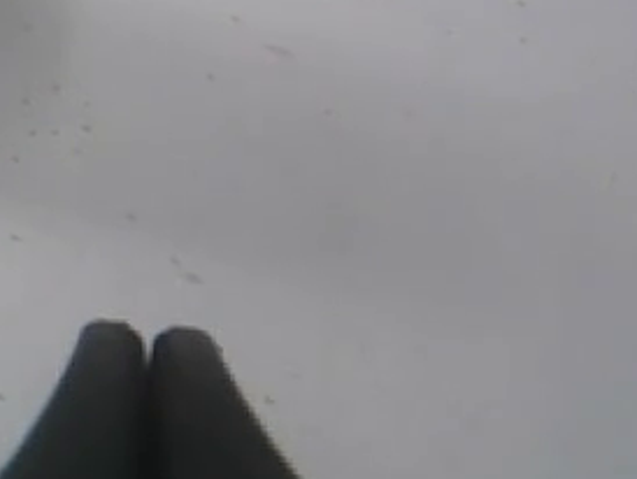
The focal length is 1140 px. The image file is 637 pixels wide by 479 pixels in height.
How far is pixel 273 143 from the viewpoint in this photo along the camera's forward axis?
33.9 cm

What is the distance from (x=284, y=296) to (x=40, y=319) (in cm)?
6.8

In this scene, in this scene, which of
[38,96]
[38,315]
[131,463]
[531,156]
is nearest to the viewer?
[131,463]

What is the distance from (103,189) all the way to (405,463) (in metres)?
0.111

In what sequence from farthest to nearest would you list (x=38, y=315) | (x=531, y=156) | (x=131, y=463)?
(x=531, y=156) → (x=38, y=315) → (x=131, y=463)

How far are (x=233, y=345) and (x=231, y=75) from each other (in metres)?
0.083

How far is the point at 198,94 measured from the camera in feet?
1.115

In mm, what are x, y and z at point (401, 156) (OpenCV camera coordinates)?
(24, -25, 346)

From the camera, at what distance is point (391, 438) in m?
0.316

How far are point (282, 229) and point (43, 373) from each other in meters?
0.079

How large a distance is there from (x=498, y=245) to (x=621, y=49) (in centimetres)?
8.2

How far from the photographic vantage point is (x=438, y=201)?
343mm

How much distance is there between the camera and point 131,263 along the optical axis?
0.317 m

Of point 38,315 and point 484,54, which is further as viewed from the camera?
point 484,54

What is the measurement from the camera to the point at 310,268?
0.328 m

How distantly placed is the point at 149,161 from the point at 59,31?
0.051 m

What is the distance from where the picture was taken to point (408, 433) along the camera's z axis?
31.7 centimetres

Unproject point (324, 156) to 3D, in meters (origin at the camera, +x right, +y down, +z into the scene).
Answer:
(0.002, -0.024, 0.341)

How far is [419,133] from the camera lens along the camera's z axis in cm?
35.0

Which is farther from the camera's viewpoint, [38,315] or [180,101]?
[180,101]

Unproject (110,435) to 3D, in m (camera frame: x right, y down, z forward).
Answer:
(-0.017, 0.017, 0.097)

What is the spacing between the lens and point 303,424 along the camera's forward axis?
31.2 centimetres
